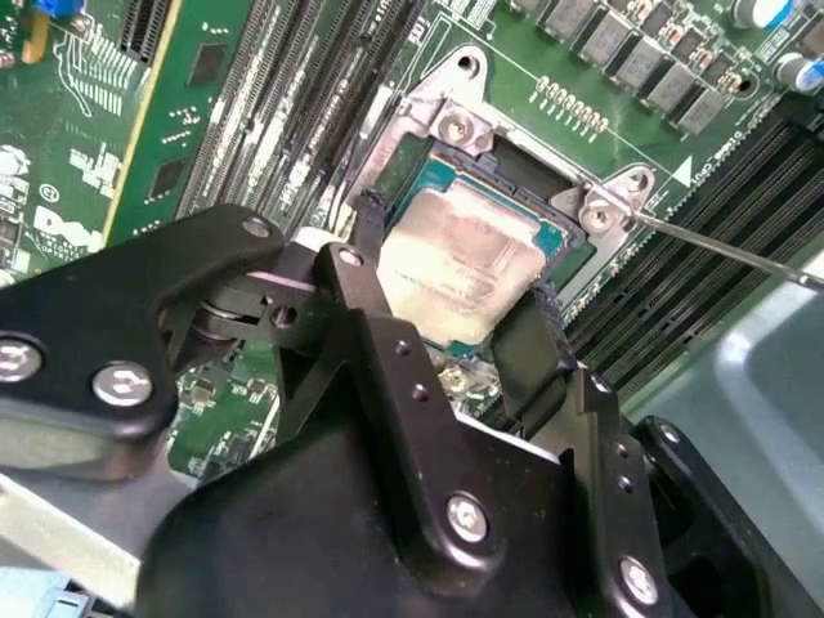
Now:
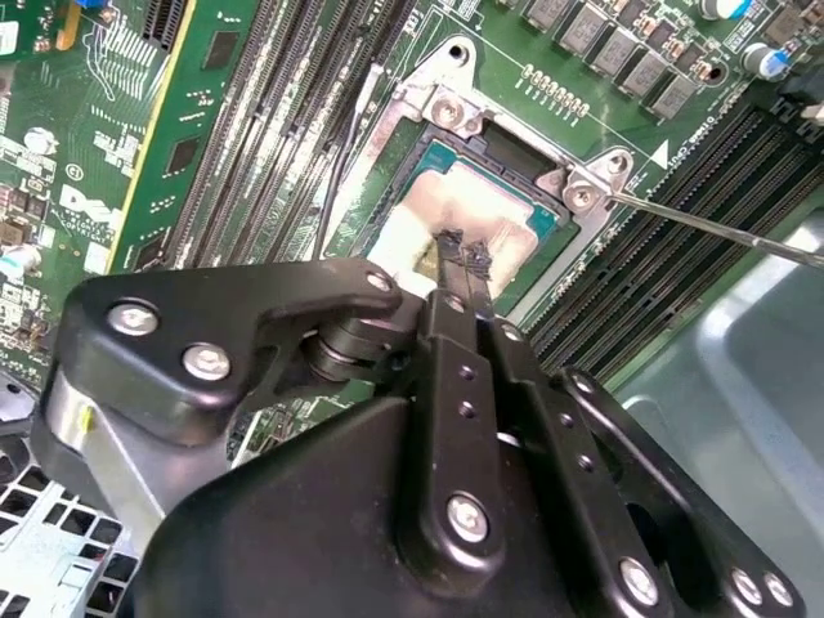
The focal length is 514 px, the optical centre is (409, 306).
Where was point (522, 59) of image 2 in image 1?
[536, 71]
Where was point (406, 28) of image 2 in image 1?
[411, 38]
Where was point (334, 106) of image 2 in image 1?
[332, 122]
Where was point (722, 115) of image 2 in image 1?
[751, 130]
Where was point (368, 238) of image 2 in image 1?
hidden
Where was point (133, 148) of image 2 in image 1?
[112, 167]
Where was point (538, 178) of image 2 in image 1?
[552, 197]
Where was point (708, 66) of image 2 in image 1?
[738, 78]
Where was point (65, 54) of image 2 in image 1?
[33, 67]
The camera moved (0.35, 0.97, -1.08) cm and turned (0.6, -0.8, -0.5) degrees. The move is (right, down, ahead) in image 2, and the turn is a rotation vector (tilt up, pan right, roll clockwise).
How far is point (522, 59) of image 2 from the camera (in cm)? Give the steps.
In image 1: (536, 71)
Lens distortion: small
With the camera's turn undone = (536, 71) rotated by (-0.6, 0.8, 0.5) degrees = (545, 78)
Parallax in x = 545 - 522 = 23 px
Pixels from centre = 545 - 409 = 136 px
Depth = (focal length * move right - pixels from centre * move ahead) / parallax = (514 * 0.35 - 136 * (-1.08)) / 23 = (179.9 - (-146.88)) / 23 = 326.78 / 23 = 14.2 cm
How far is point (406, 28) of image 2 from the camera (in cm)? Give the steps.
In image 1: (411, 38)
Lens distortion: small
With the camera's turn undone = (411, 38) rotated by (-0.6, 0.8, 0.5) degrees = (420, 45)
Parallax in y = 45 - 28 = 17 px
Pixels from centre = 45 - 306 = -261 px
Depth = (focal length * move down - pixels from centre * move ahead) / parallax = (514 * 0.97 - (-261) * (-1.08)) / 17 = (498.58 - 281.88) / 17 = 216.7 / 17 = 12.7 cm
